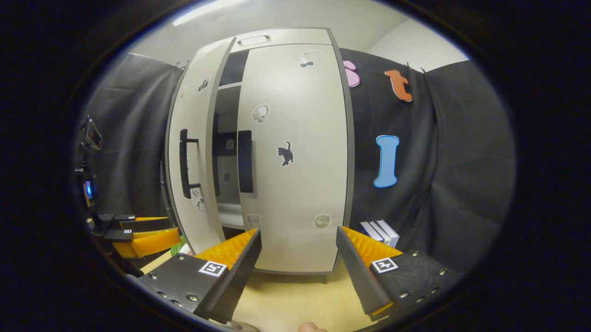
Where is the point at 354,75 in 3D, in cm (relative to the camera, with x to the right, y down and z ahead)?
(30.7, -55.9, 58.7)

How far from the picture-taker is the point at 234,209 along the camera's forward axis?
0.46 meters

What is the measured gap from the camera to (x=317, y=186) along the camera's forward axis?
31.2 cm

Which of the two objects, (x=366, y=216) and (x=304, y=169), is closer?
(x=304, y=169)

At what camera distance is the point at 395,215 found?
0.68 m

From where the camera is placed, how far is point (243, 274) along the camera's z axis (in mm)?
77

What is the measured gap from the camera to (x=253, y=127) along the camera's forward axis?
0.31 meters

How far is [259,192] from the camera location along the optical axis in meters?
0.32

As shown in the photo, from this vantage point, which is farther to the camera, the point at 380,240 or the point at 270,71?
the point at 380,240

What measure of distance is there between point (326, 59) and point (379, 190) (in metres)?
0.69

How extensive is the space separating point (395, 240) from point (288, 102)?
56.0cm

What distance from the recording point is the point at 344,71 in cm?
28.5

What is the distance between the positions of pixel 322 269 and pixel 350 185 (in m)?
0.32

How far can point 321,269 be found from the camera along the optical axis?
35.0 centimetres

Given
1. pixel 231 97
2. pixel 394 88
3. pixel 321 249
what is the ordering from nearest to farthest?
pixel 321 249
pixel 231 97
pixel 394 88

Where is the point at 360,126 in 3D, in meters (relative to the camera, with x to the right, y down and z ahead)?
(0.305, -0.231, 0.632)

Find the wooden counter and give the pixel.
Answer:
(295,299)

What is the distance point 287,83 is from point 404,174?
0.74 meters
